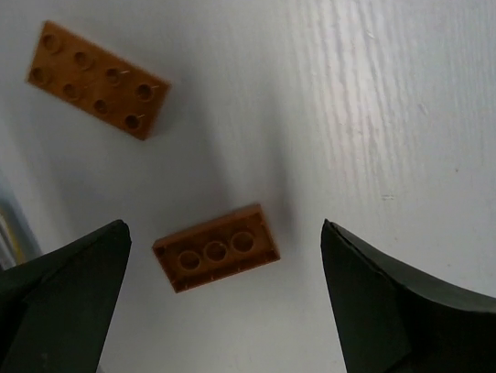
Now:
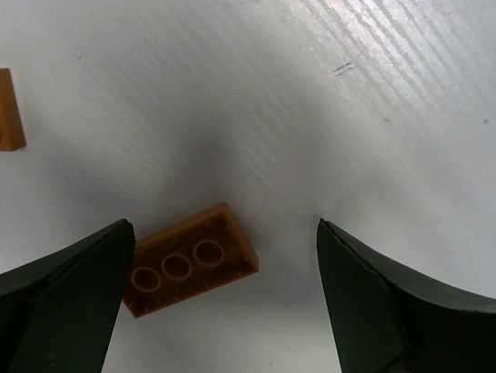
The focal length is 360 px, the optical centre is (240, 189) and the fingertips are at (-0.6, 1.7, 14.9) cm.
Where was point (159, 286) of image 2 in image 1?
[199, 267]
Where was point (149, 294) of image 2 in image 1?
[190, 273]
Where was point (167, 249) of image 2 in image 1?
[211, 237]
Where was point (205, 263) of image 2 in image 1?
[239, 250]
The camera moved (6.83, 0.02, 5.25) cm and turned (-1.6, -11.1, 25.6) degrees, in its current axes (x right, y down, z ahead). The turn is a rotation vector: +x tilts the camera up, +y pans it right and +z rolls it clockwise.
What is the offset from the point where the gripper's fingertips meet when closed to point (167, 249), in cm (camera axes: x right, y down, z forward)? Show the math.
Match in image 1: (211, 237)
Lens distortion: small
With the camera's turn undone = (211, 237) rotated by (1.6, 11.1, -25.6) degrees = (300, 220)
Parallax in x = 300 - 167 = 133 px
Pixels from centre = 300 - 240 = 60 px
Depth = (focal length × move right - pixels from centre × move ahead) / parallax = (360 × 6.83 - 60 × 5.25) / 133 = (2458.8 - 315) / 133 = 2143.8 / 133 = 16.1 cm
Right of the camera = (x - centre x) × depth / focal length = (167 - 240) × 16.1 / 360 = -3.3 cm
Down from the camera = (y - centre y) × depth / focal length = (249 - 189) × 16.1 / 360 = 2.7 cm
From the fingertips = (right, down, depth) - fingertips = (-3.3, 2.7, 16.1) - (-0.6, 1.7, 14.9) = (-2.7, 1.0, 1.2) cm
Is that point where the fingertips would close? maybe
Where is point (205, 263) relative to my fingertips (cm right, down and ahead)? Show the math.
Match in image 1: (239, 250)
Lens distortion: small
With the camera's turn undone = (239, 250) rotated by (1.6, 11.1, -25.6) degrees = (332, 220)
Parallax in x = 332 - 205 = 127 px
Pixels from centre = 332 - 240 = 92 px
Depth = (focal length × move right - pixels from centre × move ahead) / parallax = (360 × 6.83 - 92 × 5.25) / 127 = (2458.8 - 483) / 127 = 1975.8 / 127 = 15.6 cm
Right of the camera = (x - centre x) × depth / focal length = (205 - 240) × 15.6 / 360 = -1.5 cm
Down from the camera = (y - centre y) × depth / focal length = (263 - 189) × 15.6 / 360 = 3.2 cm
From the fingertips = (right, down, depth) - fingertips = (-1.5, 3.2, 15.6) - (-0.6, 1.7, 14.9) = (-0.9, 1.5, 0.7) cm
Is that point where the fingertips would close? maybe
